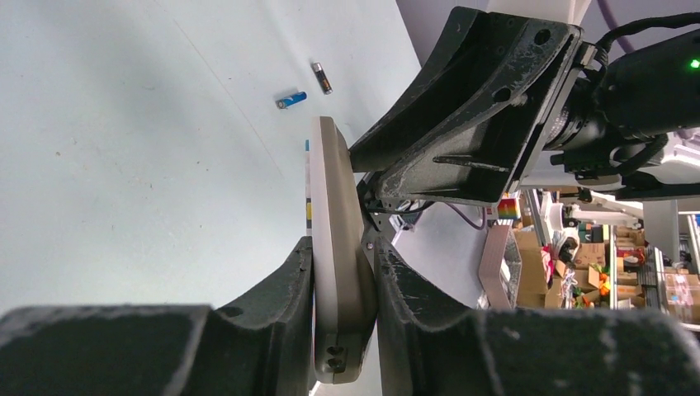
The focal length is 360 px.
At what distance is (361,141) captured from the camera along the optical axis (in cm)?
20.6

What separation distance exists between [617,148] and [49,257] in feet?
1.405

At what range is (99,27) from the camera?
0.283 meters

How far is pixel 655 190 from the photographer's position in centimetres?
44.1

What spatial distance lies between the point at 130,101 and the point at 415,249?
0.494 metres

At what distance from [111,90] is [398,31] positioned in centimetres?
50.8

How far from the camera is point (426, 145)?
18.2cm

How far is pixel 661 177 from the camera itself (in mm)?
408

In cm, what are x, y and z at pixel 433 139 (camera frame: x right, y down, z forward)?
(4.2, -3.0, 18.3)

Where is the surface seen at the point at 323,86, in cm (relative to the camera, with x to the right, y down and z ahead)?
(-4.0, -15.2, 48.0)

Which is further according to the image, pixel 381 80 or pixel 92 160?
pixel 381 80

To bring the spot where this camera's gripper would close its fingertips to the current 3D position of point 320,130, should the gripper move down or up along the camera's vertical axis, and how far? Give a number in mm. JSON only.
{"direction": "up", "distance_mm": 51}

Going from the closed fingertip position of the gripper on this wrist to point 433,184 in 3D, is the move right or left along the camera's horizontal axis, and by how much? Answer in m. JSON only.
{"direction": "right", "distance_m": 0.047}

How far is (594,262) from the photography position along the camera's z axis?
3.828 m

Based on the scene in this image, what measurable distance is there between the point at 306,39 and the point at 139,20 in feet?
0.684

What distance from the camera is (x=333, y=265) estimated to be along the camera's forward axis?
11.4 cm

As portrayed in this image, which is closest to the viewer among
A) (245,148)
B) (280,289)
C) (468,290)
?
(280,289)

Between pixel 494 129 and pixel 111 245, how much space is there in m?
0.294

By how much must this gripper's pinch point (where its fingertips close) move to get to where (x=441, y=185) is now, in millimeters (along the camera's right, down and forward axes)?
(52, -27, 55)

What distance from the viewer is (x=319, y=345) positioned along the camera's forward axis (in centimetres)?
10.5

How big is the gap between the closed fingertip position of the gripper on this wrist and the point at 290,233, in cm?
28.6

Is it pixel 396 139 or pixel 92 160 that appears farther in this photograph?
pixel 92 160

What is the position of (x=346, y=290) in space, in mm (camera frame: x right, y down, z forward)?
(-2, 28, 108)

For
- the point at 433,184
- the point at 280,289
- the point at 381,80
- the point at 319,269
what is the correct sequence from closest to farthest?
the point at 280,289, the point at 319,269, the point at 433,184, the point at 381,80

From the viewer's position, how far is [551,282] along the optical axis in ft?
11.830

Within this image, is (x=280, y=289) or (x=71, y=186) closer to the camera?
(x=280, y=289)

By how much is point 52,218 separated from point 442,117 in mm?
282
